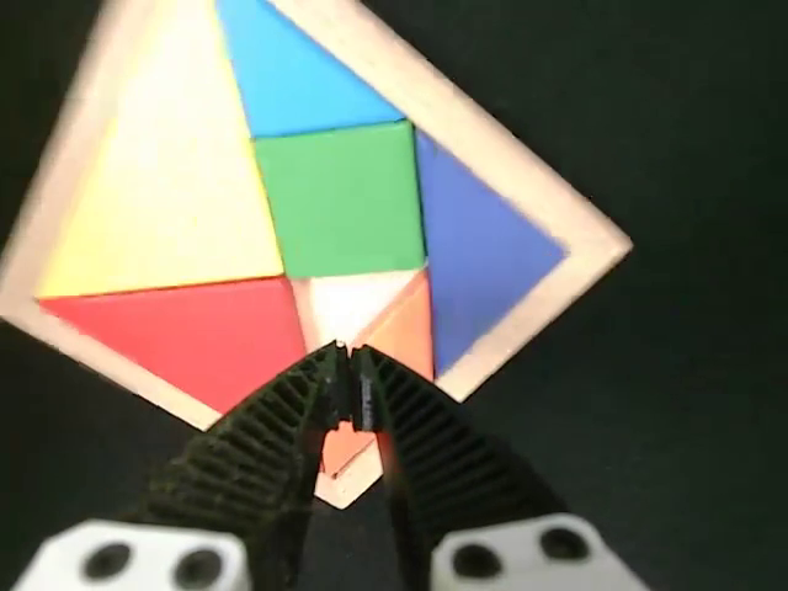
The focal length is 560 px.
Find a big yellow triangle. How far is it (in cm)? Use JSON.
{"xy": [170, 212], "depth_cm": 14.8}
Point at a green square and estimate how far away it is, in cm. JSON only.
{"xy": [340, 185], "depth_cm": 14.2}
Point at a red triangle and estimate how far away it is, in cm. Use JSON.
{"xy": [217, 339], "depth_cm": 16.4}
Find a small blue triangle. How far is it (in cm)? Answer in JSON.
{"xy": [297, 86], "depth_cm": 13.4}
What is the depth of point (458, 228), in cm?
14.6
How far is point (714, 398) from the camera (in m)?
0.175
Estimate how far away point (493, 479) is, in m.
0.090
